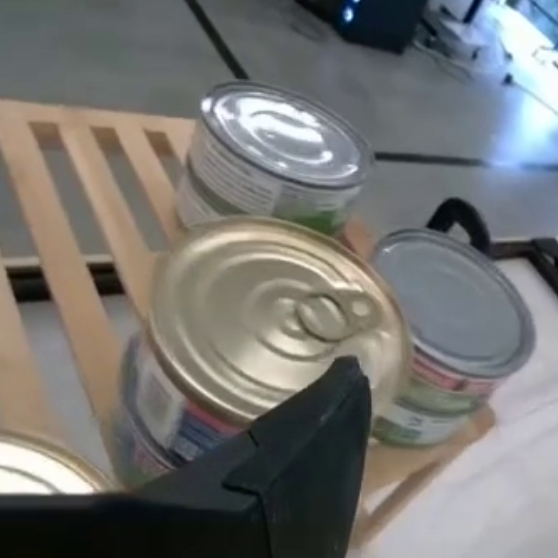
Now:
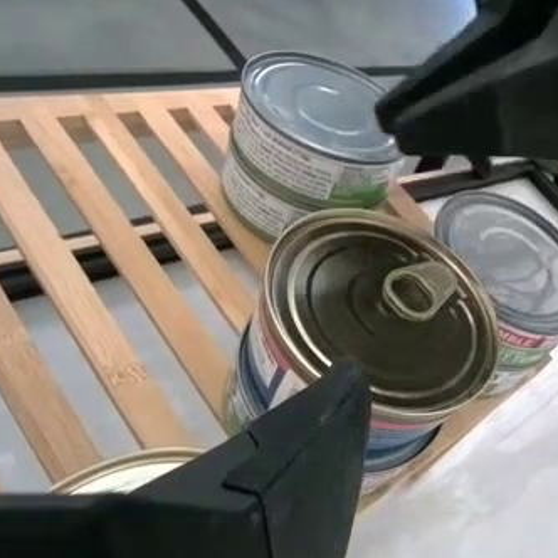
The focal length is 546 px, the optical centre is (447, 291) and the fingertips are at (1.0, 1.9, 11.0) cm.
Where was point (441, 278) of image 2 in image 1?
[358, 297]
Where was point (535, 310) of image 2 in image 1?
[467, 350]
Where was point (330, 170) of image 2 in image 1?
[270, 187]
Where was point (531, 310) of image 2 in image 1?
[463, 349]
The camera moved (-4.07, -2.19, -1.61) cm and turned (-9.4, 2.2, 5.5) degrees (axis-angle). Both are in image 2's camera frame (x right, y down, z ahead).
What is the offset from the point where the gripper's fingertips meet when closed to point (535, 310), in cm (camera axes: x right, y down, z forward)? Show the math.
Match in image 1: (467, 350)
Lens distortion: small
With the camera's turn undone = (467, 350) rotated by (9.4, -2.2, -5.5) degrees = (447, 259)
Parallax in x = 447 − 535 = -88 px
Pixels from centre = 447 − 447 = 0 px
Depth = (focal length × move right − pixels from centre × move ahead) / parallax = (546 × (-4.07) − 0 × (-1.61)) / (-88) = (-2222.22 − 0) / (-88) = -2222.22 / (-88) = 25.3 cm
Right of the camera = (x − centre x) × depth / focal length = (535 − 447) × 25.3 / 546 = 4.1 cm
Down from the camera = (y − centre y) × depth / focal length = (310 − 291) × 25.3 / 546 = 0.9 cm
Offset = (right, down, depth) − fingertips = (4.1, 0.9, 25.3) − (1.0, 1.9, 11.0) = (3.1, -1.0, 14.3) cm
Between the fingers? no
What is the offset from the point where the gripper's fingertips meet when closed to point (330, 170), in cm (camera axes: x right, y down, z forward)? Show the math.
Match in image 1: (270, 187)
Lens distortion: small
With the camera's turn undone = (270, 187) rotated by (9.4, -2.2, -5.5) degrees = (224, 108)
Parallax in x = 224 − 330 = -106 px
Pixels from centre = 224 − 447 = -223 px
Depth = (focal length × move right − pixels from centre × move ahead) / parallax = (546 × (-4.07) − (-223) × (-1.61)) / (-106) = (-2222.22 − 359.03) / (-106) = -2581.25 / (-106) = 24.4 cm
Right of the camera = (x − centre x) × depth / focal length = (330 − 447) × 24.4 / 546 = -5.2 cm
Down from the camera = (y − centre y) × depth / focal length = (170 − 291) × 24.4 / 546 = -5.4 cm
Offset = (right, down, depth) − fingertips = (-5.2, -5.4, 24.4) − (1.0, 1.9, 11.0) = (-6.2, -7.3, 13.4) cm
Between the fingers? no
